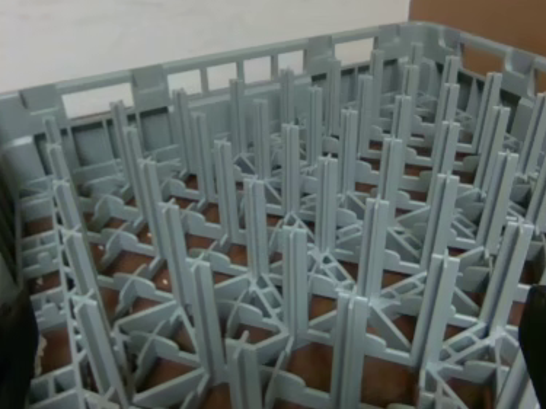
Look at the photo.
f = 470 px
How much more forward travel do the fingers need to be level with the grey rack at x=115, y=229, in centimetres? 25 centimetres from the fingertips.
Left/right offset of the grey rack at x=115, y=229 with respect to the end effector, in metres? 0.14 metres to the left, approximately.
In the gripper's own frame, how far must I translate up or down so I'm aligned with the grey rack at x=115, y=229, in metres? Move the gripper 0.14 metres down.
